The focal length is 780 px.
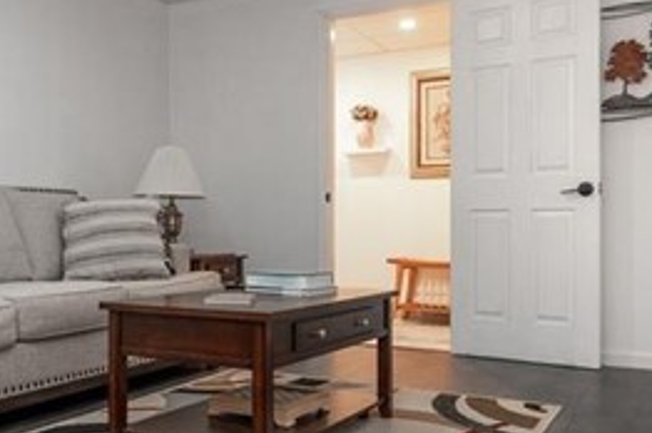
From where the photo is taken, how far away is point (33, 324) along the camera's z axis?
2.65 metres

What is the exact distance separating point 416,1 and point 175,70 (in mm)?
1692

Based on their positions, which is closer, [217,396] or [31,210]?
[217,396]

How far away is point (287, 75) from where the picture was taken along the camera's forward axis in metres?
5.14

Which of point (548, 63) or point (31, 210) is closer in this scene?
point (31, 210)

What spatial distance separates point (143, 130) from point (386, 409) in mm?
3000

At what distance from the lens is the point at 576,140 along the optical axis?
4306 millimetres

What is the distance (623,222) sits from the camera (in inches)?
174

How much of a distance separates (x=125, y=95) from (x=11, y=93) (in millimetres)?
1032

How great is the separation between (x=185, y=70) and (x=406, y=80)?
2.28 m

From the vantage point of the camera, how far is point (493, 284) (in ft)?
14.7

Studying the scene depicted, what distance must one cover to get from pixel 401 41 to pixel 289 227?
2.39 meters

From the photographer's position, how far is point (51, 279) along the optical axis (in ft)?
12.0

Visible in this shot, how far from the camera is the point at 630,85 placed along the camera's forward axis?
14.5ft

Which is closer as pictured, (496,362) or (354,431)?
(354,431)

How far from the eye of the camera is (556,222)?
170 inches

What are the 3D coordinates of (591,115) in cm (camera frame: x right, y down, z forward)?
(130, -48, 428)

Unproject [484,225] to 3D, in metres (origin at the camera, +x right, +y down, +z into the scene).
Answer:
(0.85, 0.07, 4.53)

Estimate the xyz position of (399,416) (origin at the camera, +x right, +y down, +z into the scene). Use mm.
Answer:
(267, 756, 2912)

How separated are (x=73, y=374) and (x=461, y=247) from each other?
2.47m

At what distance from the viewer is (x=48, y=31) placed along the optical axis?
14.3 feet

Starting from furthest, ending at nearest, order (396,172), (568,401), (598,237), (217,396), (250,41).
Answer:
(396,172), (250,41), (598,237), (568,401), (217,396)

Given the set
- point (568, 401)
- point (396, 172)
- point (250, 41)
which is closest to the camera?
point (568, 401)
